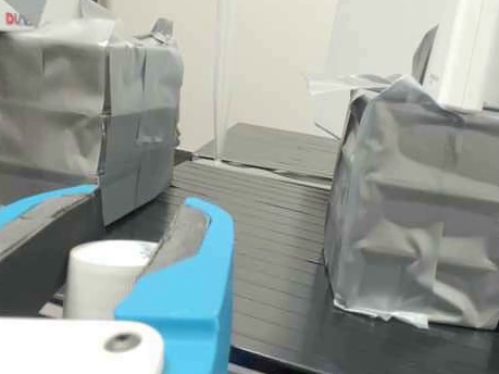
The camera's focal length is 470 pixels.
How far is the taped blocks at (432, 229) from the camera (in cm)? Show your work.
Physical size ≈ 11.2 cm
Opposite edges: (413, 324), (458, 108)
Size in pixels = √((458 − 413)² + (324 − 108)²) = 221 px
Distance = focal length × physical size ÷ size in pixels = 470 × 11.2 ÷ 221 = 23.8 cm
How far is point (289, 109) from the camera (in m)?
1.053
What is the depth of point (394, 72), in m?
0.376
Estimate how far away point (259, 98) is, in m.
1.062
